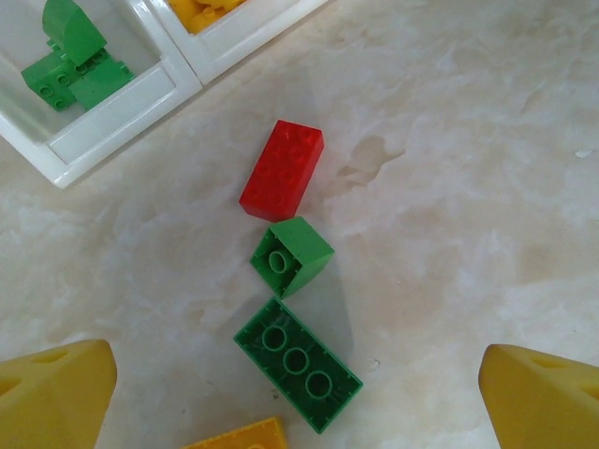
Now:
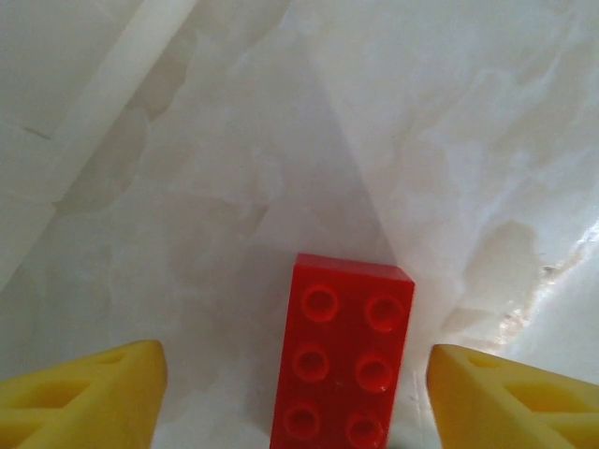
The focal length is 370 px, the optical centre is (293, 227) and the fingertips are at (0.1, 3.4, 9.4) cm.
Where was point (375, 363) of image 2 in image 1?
[298, 152]
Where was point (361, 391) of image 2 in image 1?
[289, 161]
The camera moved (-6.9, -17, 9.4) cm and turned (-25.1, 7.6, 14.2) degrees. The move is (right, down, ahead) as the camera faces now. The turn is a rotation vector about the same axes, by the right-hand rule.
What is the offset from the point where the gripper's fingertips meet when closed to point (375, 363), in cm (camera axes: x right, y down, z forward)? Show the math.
In image 1: (298, 152)
Lens distortion: small
Corrected for the turn = (298, 152) rotated by (25.1, -7.6, -14.2) degrees = (198, -39)
Disparity in y = -39 - 363 = -402 px
Pixels from centre = -39 - 227 = -266 px
Depth = (focal length * move down - pixels from centre * move ahead) / disparity = (370 * (-17) - (-266) * 9.4) / (-402) = (-6290 - (-2500.4)) / (-402) = -3789.6 / (-402) = 9.4 cm
Right of the camera = (x - centre x) * depth / focal length = (375 - 293) * 9.4 / 370 = 2.1 cm
Down from the camera = (y - centre y) * depth / focal length = (363 - 227) * 9.4 / 370 = 3.5 cm
Offset = (right, down, depth) - fingertips = (2.1, 3.5, 9.4) - (0.1, 3.4, 9.4) = (2.0, 0.1, 0.0) cm
Between the fingers? maybe
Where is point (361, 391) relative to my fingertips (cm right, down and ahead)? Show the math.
In image 1: (289, 161)
Lens distortion: small
Corrected for the turn = (289, 161) rotated by (25.1, -7.6, -14.2) degrees = (190, -24)
Disparity in y = -24 - 391 = -415 px
Pixels from centre = -24 - 227 = -251 px
Depth = (focal length * move down - pixels from centre * move ahead) / disparity = (370 * (-17) - (-251) * 9.4) / (-415) = (-6290 - (-2359.4)) / (-415) = -3930.6 / (-415) = 9.5 cm
Right of the camera = (x - centre x) * depth / focal length = (361 - 293) * 9.5 / 370 = 1.7 cm
Down from the camera = (y - centre y) * depth / focal length = (391 - 227) * 9.5 / 370 = 4.2 cm
Offset = (right, down, depth) - fingertips = (1.7, 4.2, 9.5) - (0.1, 3.4, 9.4) = (1.6, 0.8, 0.1) cm
Between the fingers? yes
